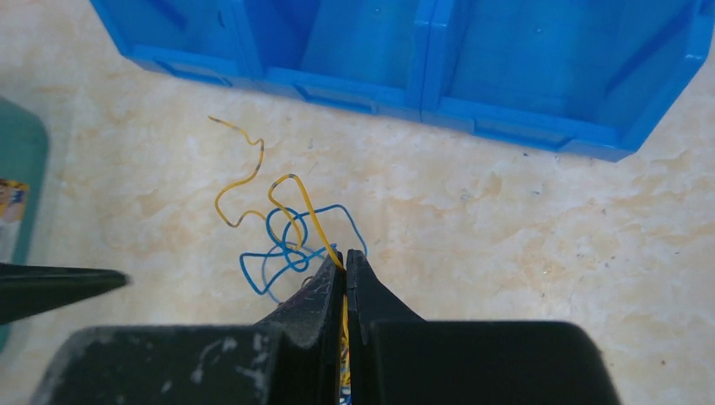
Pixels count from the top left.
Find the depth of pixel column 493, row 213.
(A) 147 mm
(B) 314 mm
(B)
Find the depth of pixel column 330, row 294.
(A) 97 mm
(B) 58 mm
(A)
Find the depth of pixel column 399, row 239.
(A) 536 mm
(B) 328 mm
(B)
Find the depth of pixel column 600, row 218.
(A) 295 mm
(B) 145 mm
(A)
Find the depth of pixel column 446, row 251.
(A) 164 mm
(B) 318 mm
(B)
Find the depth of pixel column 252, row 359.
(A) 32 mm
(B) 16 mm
(A)
